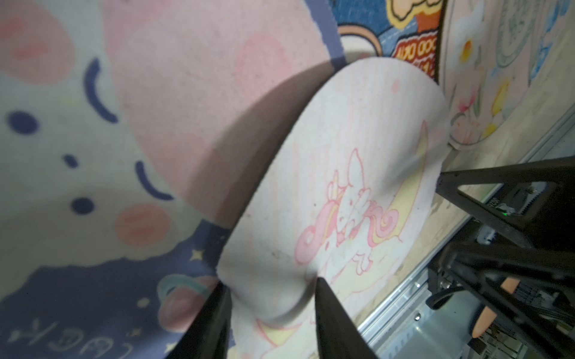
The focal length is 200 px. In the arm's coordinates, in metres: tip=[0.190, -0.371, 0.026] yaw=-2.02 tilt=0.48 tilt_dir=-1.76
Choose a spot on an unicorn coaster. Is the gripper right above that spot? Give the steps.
Unicorn coaster: pixel (358, 161)
Where the gripper would land: (281, 288)
Offset right in the image ≈ 0.040 m
Offset up in the image ≈ 0.054 m
Image right, in the arm's axes = (cos(yaw), sin(yaw)) = (cos(-2.02), sin(-2.02)) = (-0.434, -0.901)
Image up, in the arm's axes = (-sin(yaw), cos(yaw)) = (0.901, -0.434)
Move = offset right × image right + offset up × image up = 0.040 × (-0.434, -0.901) + 0.054 × (0.901, -0.434) = (0.031, -0.059) m
Target = tip + move = (0.190, -0.371) + (0.031, -0.059) = (0.221, -0.430) m
Length of the move = √(0.031² + (-0.059)²) = 0.067 m
Lined up (within 0.02 m)? 0.067 ≥ 0.02, so no
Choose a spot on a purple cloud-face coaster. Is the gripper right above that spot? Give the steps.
Purple cloud-face coaster: pixel (92, 279)
Where the gripper would land: (281, 288)
Offset right in the image ≈ -0.066 m
Offset up in the image ≈ 0.026 m
Image right, in the arm's axes = (cos(yaw), sin(yaw)) = (cos(-2.02), sin(-2.02)) = (-0.434, -0.901)
Image up, in the arm's axes = (-sin(yaw), cos(yaw)) = (0.901, -0.434)
Move = offset right × image right + offset up × image up = -0.066 × (-0.434, -0.901) + 0.026 × (0.901, -0.434) = (0.052, 0.048) m
Target = tip + move = (0.190, -0.371) + (0.052, 0.048) = (0.242, -0.323) m
Length of the move = √(0.052² + 0.048²) = 0.071 m
Lined up (within 0.02 m)? 0.071 ≥ 0.02, so no
